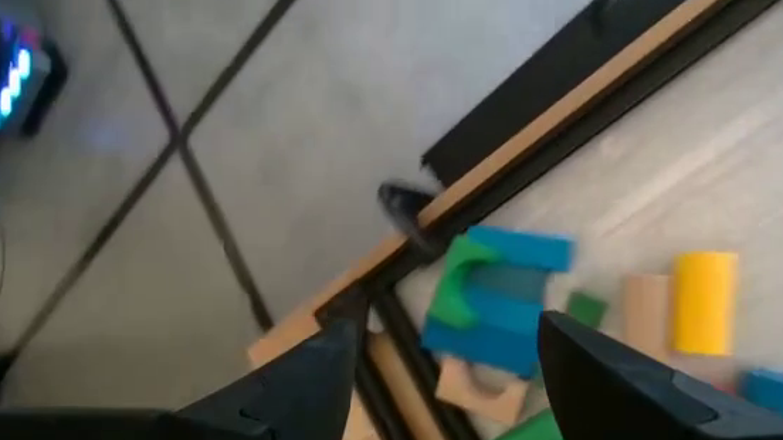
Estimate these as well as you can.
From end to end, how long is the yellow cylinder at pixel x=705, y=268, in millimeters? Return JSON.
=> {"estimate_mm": 61}
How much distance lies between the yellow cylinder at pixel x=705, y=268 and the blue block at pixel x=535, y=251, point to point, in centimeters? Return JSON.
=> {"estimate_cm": 10.3}
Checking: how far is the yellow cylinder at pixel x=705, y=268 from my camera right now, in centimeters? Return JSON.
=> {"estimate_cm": 27.0}
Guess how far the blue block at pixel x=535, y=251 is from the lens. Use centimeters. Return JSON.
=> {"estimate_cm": 32.9}
